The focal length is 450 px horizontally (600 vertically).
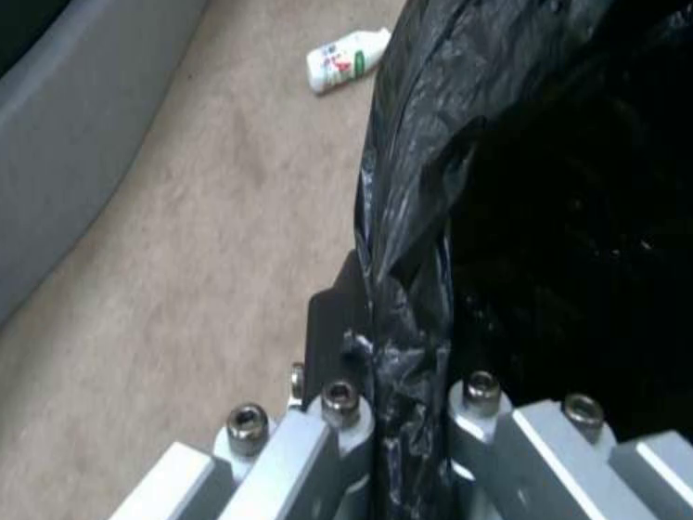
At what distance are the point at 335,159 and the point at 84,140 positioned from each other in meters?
0.337

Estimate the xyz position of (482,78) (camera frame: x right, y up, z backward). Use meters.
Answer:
(0.033, 0.033, -0.114)

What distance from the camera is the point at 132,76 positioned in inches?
26.29

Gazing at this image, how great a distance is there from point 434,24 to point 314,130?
0.567m

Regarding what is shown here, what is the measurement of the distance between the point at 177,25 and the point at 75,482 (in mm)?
590

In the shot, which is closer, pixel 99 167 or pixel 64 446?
pixel 64 446

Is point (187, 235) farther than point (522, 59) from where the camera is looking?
Yes

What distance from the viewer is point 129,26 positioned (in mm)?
649

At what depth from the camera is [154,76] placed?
0.729 metres

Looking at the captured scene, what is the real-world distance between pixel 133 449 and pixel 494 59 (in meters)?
0.466

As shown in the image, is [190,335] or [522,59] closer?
[522,59]

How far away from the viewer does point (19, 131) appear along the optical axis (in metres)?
0.505

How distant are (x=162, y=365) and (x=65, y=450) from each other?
4.67 inches

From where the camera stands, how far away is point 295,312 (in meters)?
0.526

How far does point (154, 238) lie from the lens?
0.605 meters

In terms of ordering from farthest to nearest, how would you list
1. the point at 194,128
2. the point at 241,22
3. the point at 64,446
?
the point at 241,22, the point at 194,128, the point at 64,446

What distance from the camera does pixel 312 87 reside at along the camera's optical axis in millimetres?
714

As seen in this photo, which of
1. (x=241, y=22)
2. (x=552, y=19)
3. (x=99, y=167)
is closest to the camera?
(x=552, y=19)

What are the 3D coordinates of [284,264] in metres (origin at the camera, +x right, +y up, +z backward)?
(-0.077, -0.005, -0.561)

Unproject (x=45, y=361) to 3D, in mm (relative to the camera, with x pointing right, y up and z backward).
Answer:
(-362, -92, -521)

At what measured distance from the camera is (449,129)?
0.115 metres

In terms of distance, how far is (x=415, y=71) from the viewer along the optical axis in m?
0.128

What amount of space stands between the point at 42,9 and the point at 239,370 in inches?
16.04
